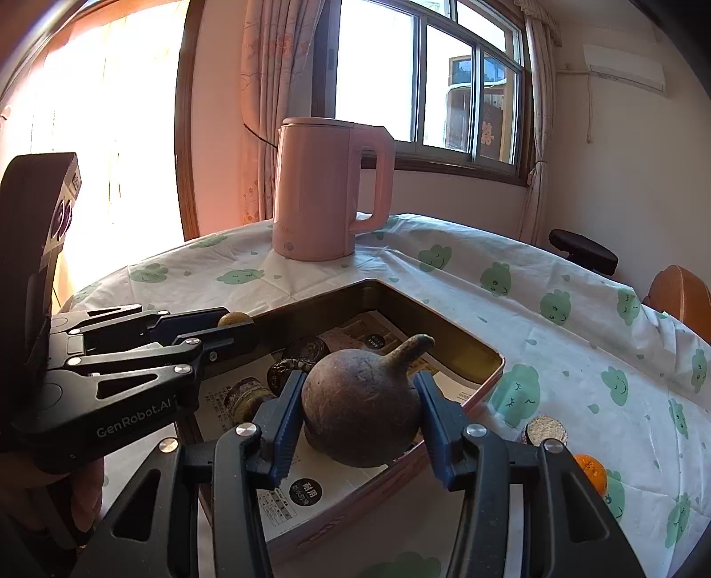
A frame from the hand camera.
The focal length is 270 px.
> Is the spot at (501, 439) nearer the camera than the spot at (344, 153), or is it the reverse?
The spot at (501, 439).
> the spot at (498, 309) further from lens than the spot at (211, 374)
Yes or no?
Yes.
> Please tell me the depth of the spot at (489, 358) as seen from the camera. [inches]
About 7.1 inches.
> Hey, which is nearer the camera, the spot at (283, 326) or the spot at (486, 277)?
The spot at (283, 326).
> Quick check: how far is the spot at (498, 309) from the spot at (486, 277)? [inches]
About 2.4 inches.
